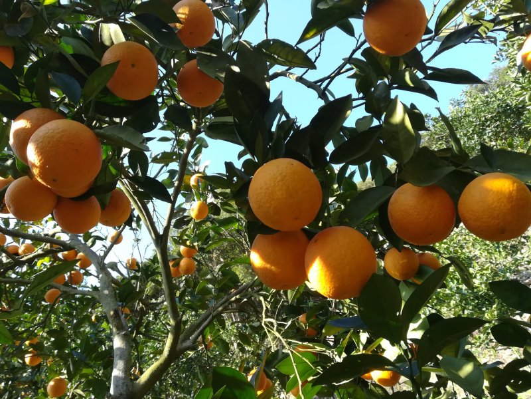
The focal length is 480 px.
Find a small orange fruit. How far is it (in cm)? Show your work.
Position in the image: (65, 154)
Opposite edges: (28, 150), (101, 159)
Size in the image = √((101 - 28)² + (159 - 150)²) = 74 px
Real size ≈ 7.5 cm
Depth = focal length × real size / size in the image = 480 × 7.5 / 74 = 48.6 cm
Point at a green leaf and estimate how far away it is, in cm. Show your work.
Position in the image: (352, 368)
Opposite edges: (312, 381), (386, 358)
Size in the image = √((386 - 312)² + (381 - 358)²) = 77 px
Real size ≈ 8.1 cm
Depth = focal length × real size / size in the image = 480 × 8.1 / 77 = 50.5 cm
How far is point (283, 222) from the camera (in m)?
0.455
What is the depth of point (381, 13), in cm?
57.1
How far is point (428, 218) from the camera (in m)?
0.462
